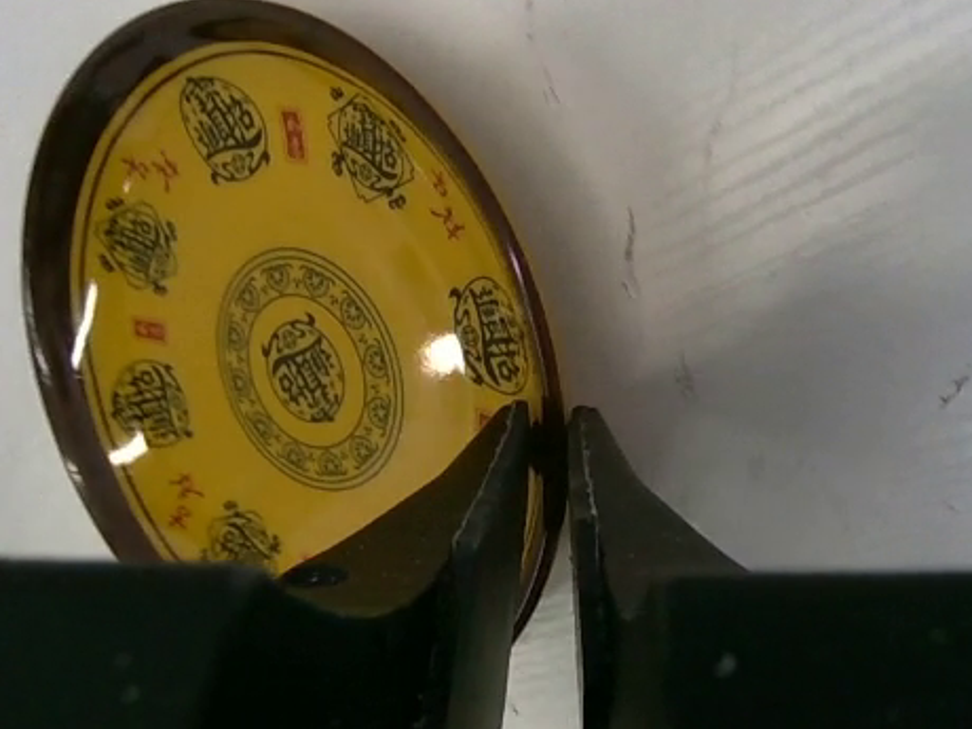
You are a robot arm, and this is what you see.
> What's the left-right separation from the fingertips to the dark gold-patterned plate seen at (284, 307)? Round it.
6 centimetres to the left
> what's the forward distance to the dark gold-patterned plate seen at (284, 307) from the fingertips along the gripper's pointing direction
Round it.
Approximately 4 centimetres
